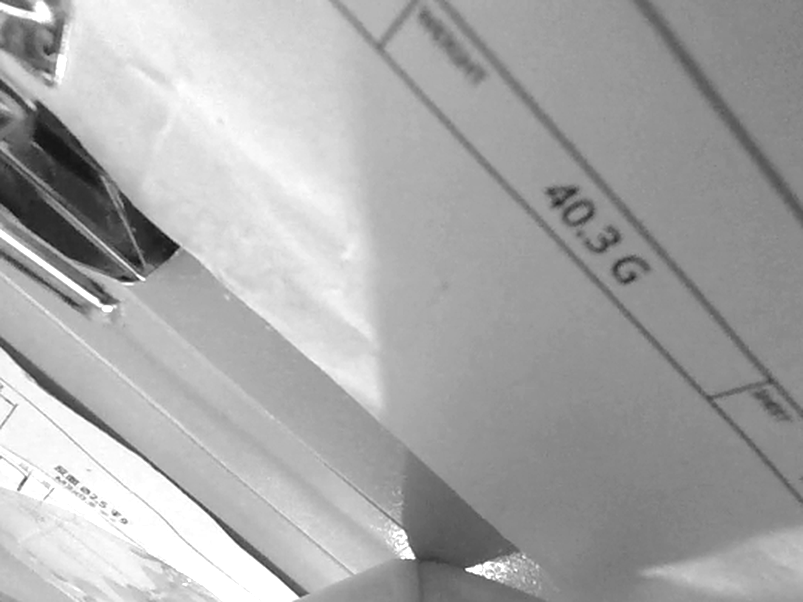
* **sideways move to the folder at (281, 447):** Left 1.9 cm.
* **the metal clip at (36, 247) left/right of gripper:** Left.
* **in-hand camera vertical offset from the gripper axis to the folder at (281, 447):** Up 2.7 cm.
